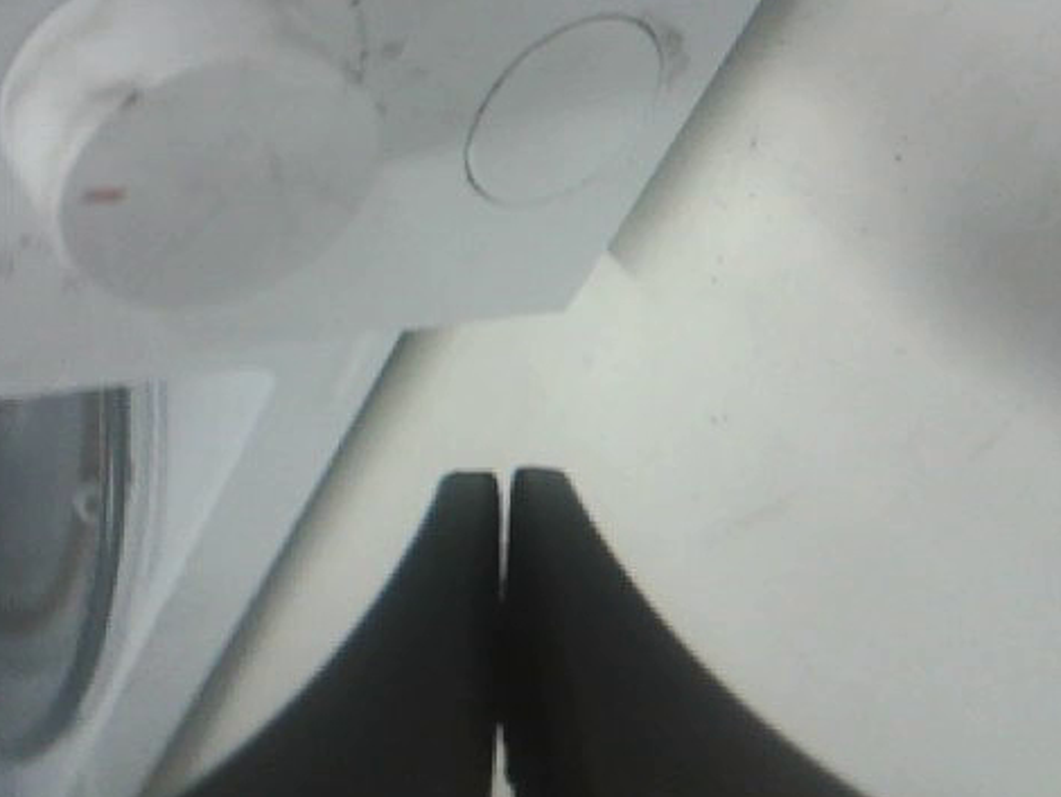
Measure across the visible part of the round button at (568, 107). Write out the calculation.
True size ≈ 3.4 cm
Edges: (483, 193), (646, 30)
Size in the image = √((646 - 483)² + (193 - 30)²) = 231 px
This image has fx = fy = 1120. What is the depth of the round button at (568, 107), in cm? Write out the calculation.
Distance = focal length × true size / size in the image = 1120 × 3.4 / 231 = 16.5 cm
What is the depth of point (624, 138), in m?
0.18
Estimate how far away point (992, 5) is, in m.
0.17
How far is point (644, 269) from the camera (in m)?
0.22
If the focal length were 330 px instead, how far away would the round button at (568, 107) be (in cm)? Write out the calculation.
Distance = focal length × true size / size in the image = 330 × 3.4 / 231 = 4.9 cm
